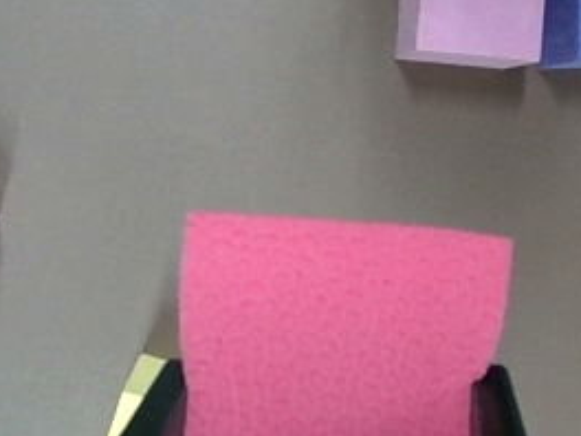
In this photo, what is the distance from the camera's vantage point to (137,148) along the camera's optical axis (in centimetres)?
43.9

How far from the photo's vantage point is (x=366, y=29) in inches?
17.15

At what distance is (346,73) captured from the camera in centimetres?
43.8

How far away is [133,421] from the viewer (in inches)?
5.67

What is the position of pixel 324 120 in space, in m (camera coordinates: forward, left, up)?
(0.440, -0.018, 0.051)

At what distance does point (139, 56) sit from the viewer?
0.43 metres

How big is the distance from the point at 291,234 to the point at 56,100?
308mm

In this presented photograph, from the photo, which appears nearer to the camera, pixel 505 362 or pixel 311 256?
pixel 311 256

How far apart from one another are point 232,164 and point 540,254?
17.1 cm

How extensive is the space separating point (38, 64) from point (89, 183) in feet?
0.21

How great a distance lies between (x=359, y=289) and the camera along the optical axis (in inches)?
6.05

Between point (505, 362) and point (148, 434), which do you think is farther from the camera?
point (505, 362)

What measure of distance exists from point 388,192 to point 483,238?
292mm

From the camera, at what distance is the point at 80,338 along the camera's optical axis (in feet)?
1.47

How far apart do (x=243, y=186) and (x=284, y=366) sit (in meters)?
0.29

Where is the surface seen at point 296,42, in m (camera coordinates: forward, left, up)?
(0.435, -0.003, 0.090)

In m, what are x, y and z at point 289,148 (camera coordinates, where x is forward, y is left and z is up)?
(0.441, 0.000, 0.036)

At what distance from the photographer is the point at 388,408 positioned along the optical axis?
0.490ft

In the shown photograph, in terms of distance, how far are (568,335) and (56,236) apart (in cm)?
27.2

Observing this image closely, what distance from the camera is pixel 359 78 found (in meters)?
0.44

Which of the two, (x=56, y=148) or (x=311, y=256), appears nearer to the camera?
(x=311, y=256)
